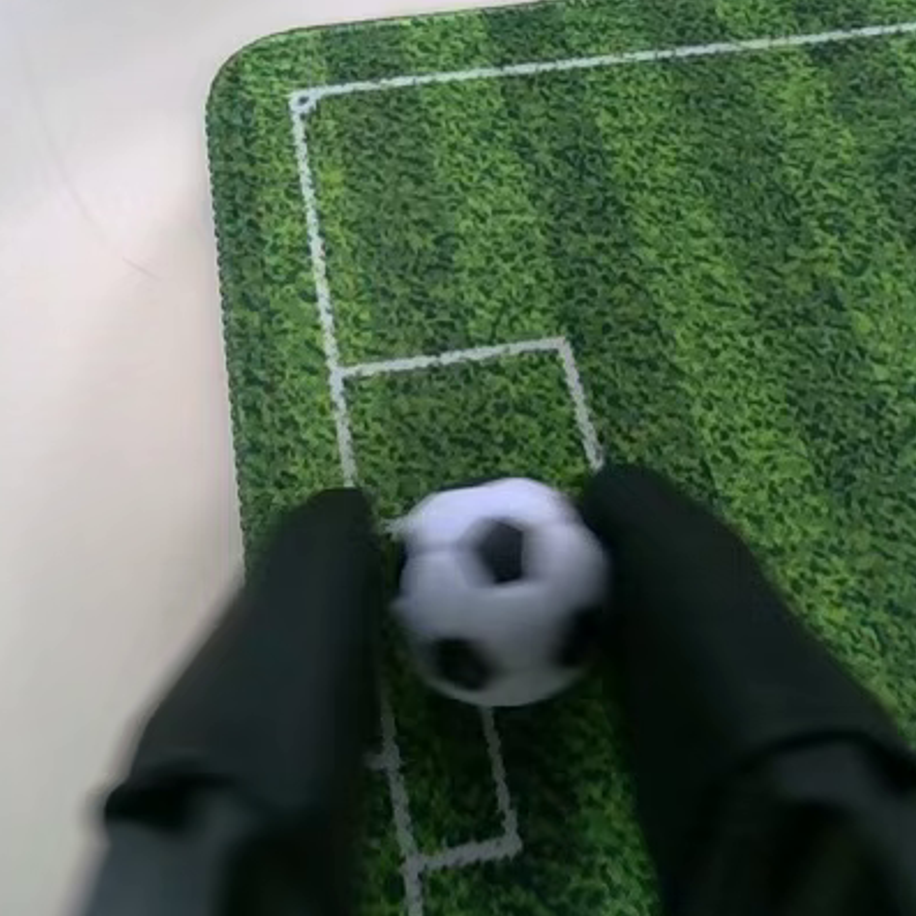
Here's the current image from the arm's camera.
how far away is the soccer ball from the camera in this shot
I need it in inches.

3.3 inches.

In this image, is the soccer ball narrower than 2 inches? True or false?

True.

